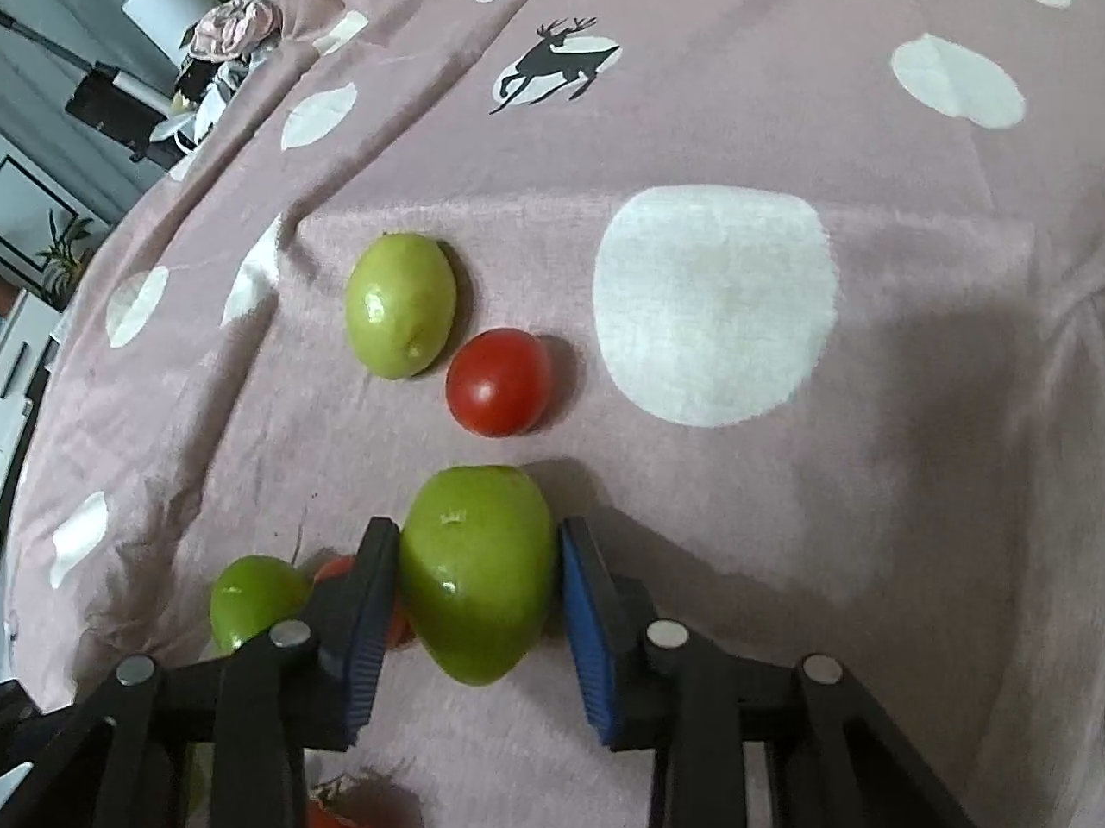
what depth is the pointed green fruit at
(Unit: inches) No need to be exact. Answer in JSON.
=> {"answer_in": 4}
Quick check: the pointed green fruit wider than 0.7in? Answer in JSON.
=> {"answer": true}
